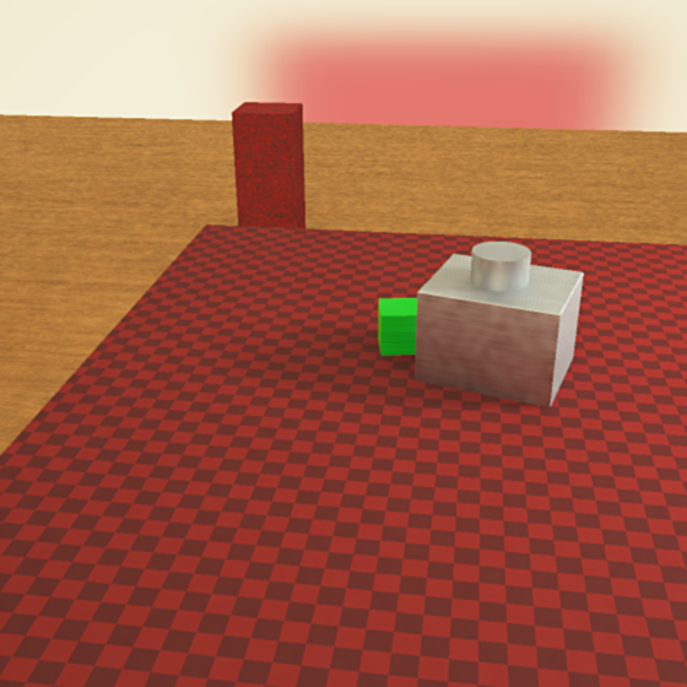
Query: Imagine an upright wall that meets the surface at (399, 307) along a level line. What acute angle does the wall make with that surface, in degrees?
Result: 90
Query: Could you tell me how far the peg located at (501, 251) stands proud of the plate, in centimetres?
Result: 1.8
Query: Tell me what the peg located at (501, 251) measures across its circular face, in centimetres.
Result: 3.4
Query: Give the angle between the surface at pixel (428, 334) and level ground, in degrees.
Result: 90
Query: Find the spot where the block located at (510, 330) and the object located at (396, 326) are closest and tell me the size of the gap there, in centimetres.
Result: 0.6
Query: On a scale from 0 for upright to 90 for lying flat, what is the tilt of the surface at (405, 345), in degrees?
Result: 0
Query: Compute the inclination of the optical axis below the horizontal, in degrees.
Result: 26
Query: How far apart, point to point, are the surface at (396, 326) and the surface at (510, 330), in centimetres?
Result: 8.6
